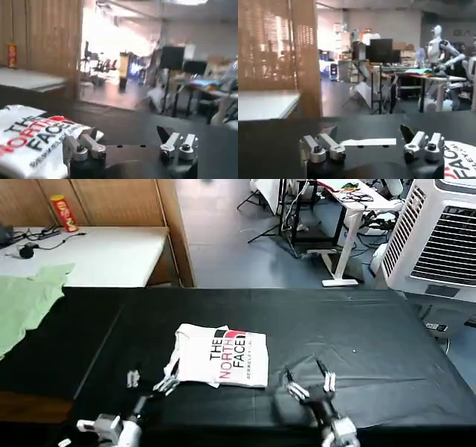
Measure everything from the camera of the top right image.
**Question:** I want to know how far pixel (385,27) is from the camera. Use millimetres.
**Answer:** Maybe 6843mm.

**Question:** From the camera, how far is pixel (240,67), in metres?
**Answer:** Close to 1.275m.

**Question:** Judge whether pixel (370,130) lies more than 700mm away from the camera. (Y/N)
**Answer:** N

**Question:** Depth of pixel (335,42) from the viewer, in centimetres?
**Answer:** Maybe 693.9cm.

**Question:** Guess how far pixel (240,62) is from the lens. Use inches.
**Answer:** Somewhere near 50.0in.

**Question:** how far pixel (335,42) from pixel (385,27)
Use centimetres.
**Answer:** I'd say 211.3cm.

